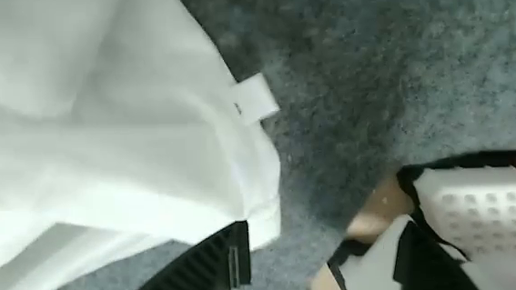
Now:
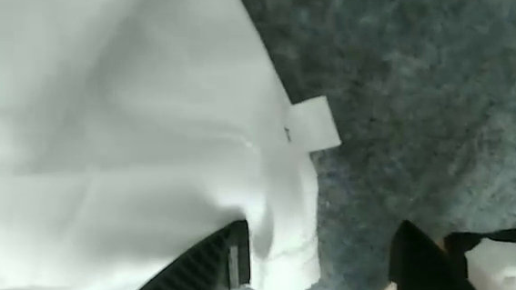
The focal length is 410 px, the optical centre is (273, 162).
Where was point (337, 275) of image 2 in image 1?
[309, 215]
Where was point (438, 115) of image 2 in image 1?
[362, 72]
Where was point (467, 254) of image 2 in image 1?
[414, 183]
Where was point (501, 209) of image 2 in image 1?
[435, 142]
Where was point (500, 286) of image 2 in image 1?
[440, 205]
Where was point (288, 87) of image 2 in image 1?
[234, 69]
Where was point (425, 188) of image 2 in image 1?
[366, 133]
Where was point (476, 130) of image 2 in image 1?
[398, 79]
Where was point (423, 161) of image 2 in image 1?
[359, 111]
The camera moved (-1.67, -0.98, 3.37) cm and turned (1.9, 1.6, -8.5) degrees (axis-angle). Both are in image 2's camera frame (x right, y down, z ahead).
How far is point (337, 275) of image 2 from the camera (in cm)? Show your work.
Match in image 1: (309, 215)
Lens distortion: small
Corrected for the turn = (309, 215) rotated by (-1.9, -1.6, 8.5) degrees = (288, 233)
Parallax in x = 288 - 337 = -49 px
Pixels from centre = 288 - 273 = 15 px
Depth = (focal length × move right - pixels from centre × move ahead) / parallax = (410 × (-1.67) - 15 × 3.37) / (-49) = (-684.7 - 50.55) / (-49) = -735.25 / (-49) = 15.0 cm
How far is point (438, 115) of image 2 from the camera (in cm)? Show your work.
Match in image 1: (362, 72)
Lens distortion: small
Corrected for the turn = (362, 72) rotated by (-1.9, -1.6, 8.5) degrees = (361, 100)
Parallax in x = 361 - 438 = -77 px
Pixels from centre = 361 - 273 = 88 px
Depth = (focal length × move right - pixels from centre × move ahead) / parallax = (410 × (-1.67) - 88 × 3.37) / (-77) = (-684.7 - 296.56) / (-77) = -981.26 / (-77) = 12.7 cm
